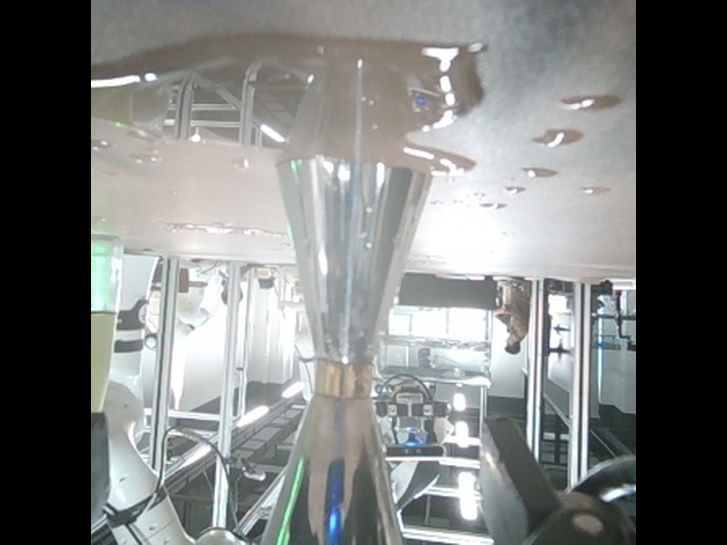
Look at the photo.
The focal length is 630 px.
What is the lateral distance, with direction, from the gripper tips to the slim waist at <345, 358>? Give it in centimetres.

1.3 cm to the right

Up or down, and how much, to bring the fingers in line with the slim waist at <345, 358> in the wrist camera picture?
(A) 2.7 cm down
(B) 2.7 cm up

B

